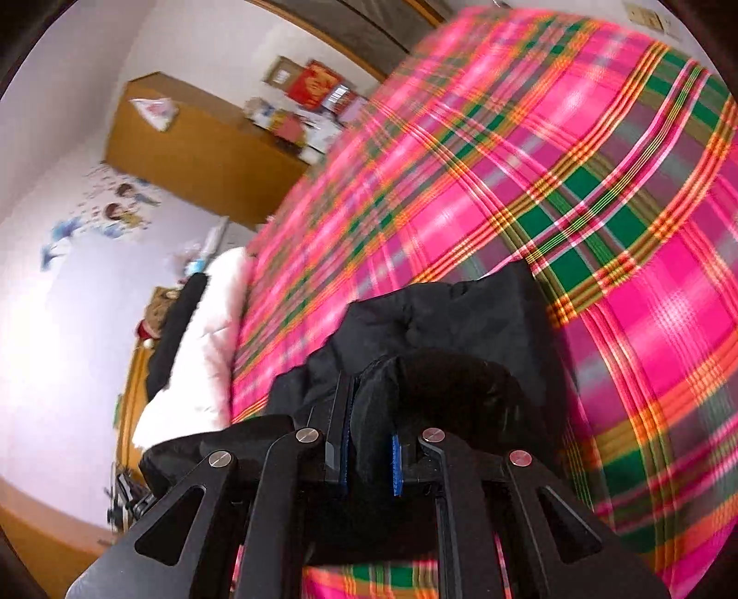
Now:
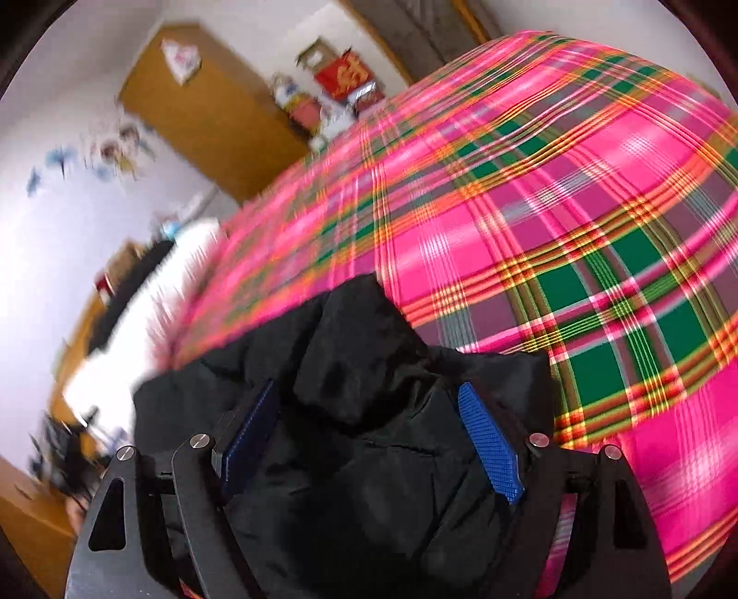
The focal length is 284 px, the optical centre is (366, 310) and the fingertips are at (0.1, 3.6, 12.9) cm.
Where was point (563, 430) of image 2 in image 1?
[558, 310]
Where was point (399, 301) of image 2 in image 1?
[427, 262]
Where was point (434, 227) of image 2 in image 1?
[438, 204]
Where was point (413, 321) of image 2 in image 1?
[441, 272]
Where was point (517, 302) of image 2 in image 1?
[507, 239]
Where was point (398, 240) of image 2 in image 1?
[415, 220]
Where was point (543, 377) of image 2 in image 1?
[527, 279]
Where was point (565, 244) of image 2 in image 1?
[532, 192]
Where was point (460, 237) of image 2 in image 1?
[459, 207]
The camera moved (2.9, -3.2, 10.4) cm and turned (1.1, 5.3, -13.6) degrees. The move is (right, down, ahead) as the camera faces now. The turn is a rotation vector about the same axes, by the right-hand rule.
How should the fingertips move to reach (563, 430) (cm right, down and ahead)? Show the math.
Same point in image 1: (558, 310)
Lens distortion: too large to triangulate
Depth ≈ 14.0 cm
Right of the camera ≈ 12.9 cm
Down from the camera ≈ 7.8 cm
From the fingertips = (right, down, depth) - fingertips = (12.9, 7.8, 14.0) - (0.1, 3.6, 12.9) = (12.8, 4.2, 1.1) cm
If I closed now, would that point be between the fingertips? no
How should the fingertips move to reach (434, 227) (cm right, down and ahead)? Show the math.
Same point in image 1: (438, 204)
Lens distortion: small
Without the rotation = (438, 204) rotated by (-1.1, -5.3, 13.6) degrees = (432, 229)
Disparity in x = 432 - 434 = -2 px, too small to triangulate
Depth ≈ 31.3 cm
Right of the camera ≈ 7.9 cm
Down from the camera ≈ -9.6 cm
From the fingertips = (right, down, depth) - fingertips = (7.9, -9.6, 31.3) - (0.1, 3.6, 12.9) = (7.8, -13.2, 18.4) cm
If I closed now, would that point be between the fingertips? no
